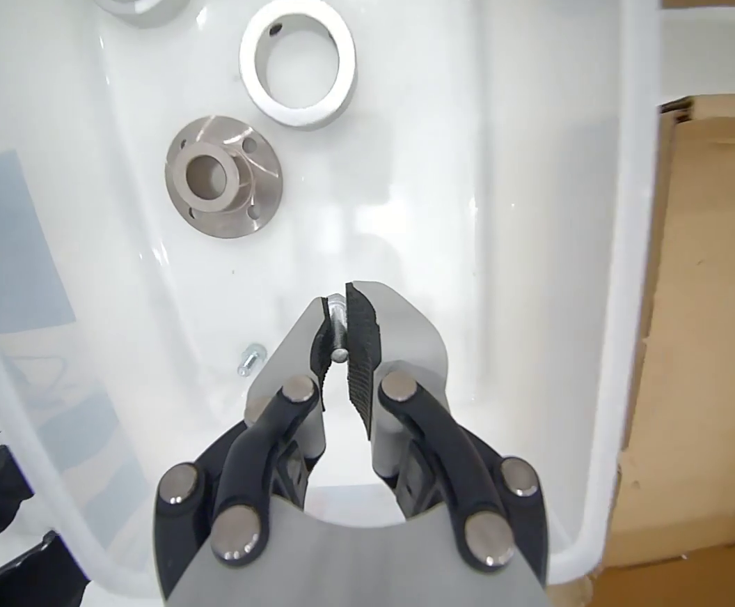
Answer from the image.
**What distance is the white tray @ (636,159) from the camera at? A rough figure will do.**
8 centimetres.

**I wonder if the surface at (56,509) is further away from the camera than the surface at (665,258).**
No.

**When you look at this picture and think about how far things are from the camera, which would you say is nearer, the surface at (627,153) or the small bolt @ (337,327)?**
The surface at (627,153).

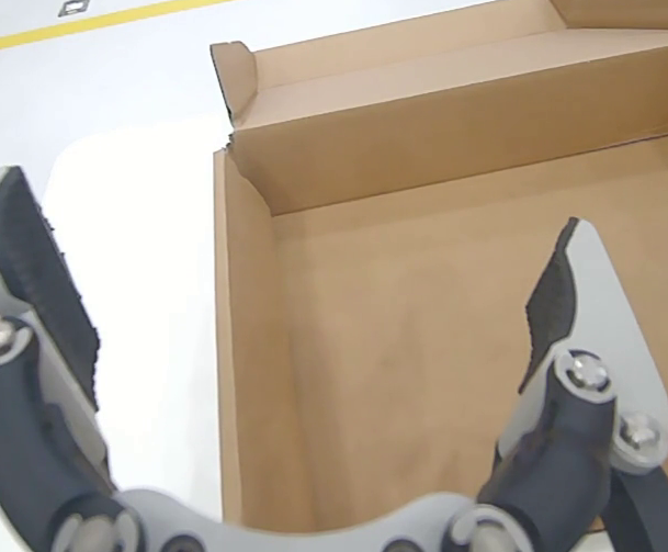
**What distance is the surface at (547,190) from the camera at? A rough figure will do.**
33 centimetres.

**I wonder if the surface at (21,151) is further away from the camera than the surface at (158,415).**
Yes.

